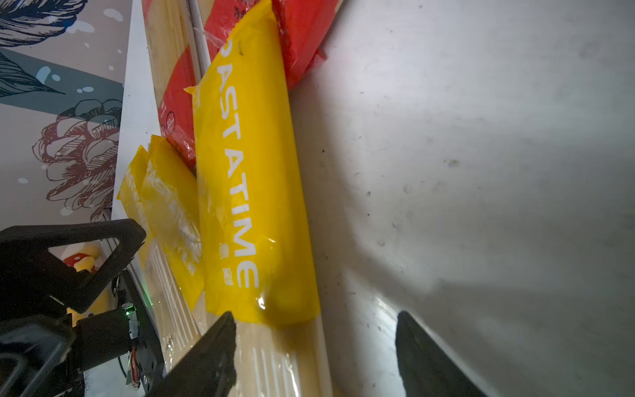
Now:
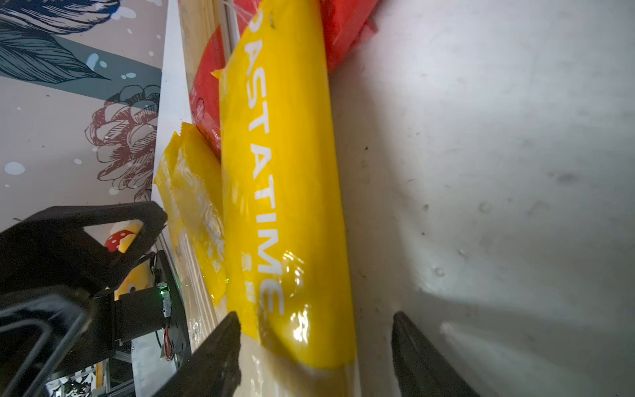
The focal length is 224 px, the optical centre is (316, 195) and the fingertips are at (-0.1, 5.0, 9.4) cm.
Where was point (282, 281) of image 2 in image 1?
[256, 260]
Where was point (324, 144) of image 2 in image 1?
[287, 146]
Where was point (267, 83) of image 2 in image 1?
[238, 99]
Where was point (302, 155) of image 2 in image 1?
[270, 154]
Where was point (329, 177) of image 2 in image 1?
[292, 172]
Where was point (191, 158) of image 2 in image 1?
[162, 169]
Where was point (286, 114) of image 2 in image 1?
[255, 122]
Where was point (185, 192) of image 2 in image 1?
[156, 202]
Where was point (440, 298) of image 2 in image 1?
[383, 262]
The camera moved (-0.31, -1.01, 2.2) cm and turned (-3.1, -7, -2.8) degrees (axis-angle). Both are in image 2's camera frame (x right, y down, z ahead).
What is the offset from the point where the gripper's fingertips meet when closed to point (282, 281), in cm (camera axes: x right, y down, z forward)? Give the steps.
Same point in image 1: (256, 260)
Lens distortion: small
Corrected for the turn = (256, 260) rotated by (3.1, 7, 2.8) degrees = (282, 243)
Parallax in y = 243 - 281 = -38 px
Pixels from centre = 243 - 195 = 48 px
Depth = (focal length · move down - pixels from centre · move ahead) / parallax = (224 · (-1.01) - 48 · 2.2) / (-38) = (-226.24 - 105.6) / (-38) = -331.84 / (-38) = 8.7 cm
Right of the camera ≈ -1.3 cm
Down from the camera ≈ 3.2 cm
Offset = (right, down, depth) - fingertips = (-1.3, 3.2, 8.7) - (-0.1, 5.0, 9.4) = (-1.2, -1.8, -0.7) cm
Would the fingertips close on that exact spot? no
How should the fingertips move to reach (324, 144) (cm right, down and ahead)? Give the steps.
Same point in image 1: (287, 146)
Lens distortion: small, but non-square pixels can throw off triangulation
Depth ≈ 9.0 cm
Right of the camera ≈ 0.3 cm
Down from the camera ≈ -1.9 cm
Offset = (right, down, depth) - fingertips = (0.3, -1.9, 9.0) - (-0.1, 5.0, 9.4) = (0.4, -6.9, -0.4) cm
Would the fingertips close on that exact spot? no
